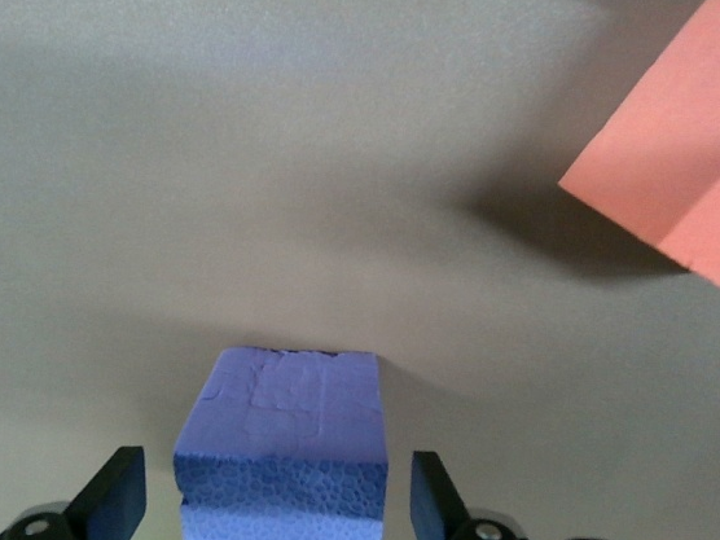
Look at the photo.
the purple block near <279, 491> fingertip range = 2.5 centimetres
